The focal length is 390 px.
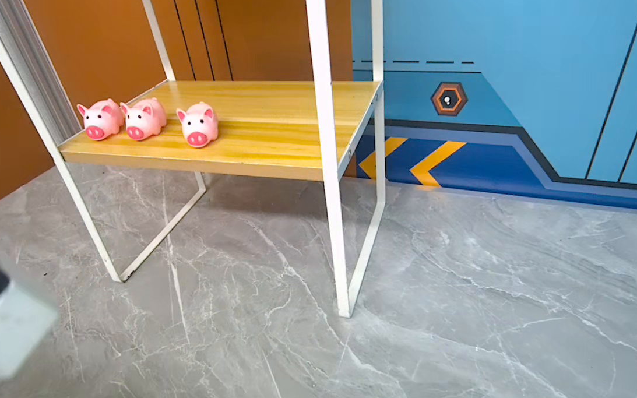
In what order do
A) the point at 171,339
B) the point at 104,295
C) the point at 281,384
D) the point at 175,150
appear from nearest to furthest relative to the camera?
1. the point at 281,384
2. the point at 175,150
3. the point at 171,339
4. the point at 104,295

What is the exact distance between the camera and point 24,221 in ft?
2.011

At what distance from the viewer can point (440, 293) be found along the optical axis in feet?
1.352

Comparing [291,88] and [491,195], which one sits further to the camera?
[491,195]

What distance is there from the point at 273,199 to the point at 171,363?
280 mm

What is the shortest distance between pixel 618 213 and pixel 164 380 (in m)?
0.557

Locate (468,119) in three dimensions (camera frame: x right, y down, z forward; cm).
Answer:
(20.7, -10.1, 55.3)

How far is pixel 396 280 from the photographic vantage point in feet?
1.423

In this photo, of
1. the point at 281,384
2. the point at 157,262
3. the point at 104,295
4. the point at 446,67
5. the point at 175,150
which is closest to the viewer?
the point at 281,384

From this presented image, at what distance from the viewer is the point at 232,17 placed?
607mm

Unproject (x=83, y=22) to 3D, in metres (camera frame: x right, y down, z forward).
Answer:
(-0.405, -0.281, 0.715)

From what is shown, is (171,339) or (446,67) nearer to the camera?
(171,339)

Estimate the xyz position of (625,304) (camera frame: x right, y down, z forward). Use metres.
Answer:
(0.303, 0.098, 0.375)

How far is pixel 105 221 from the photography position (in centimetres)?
59.0

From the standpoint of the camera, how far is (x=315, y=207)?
22.32 inches

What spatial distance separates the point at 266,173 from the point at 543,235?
1.150 ft

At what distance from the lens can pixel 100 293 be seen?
0.464 meters

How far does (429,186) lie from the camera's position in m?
0.589

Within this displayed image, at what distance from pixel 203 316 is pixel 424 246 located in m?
0.270

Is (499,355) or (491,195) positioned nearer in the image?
(499,355)

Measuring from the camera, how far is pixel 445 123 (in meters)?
0.567

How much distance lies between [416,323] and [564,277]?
0.563 ft

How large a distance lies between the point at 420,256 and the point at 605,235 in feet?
0.723
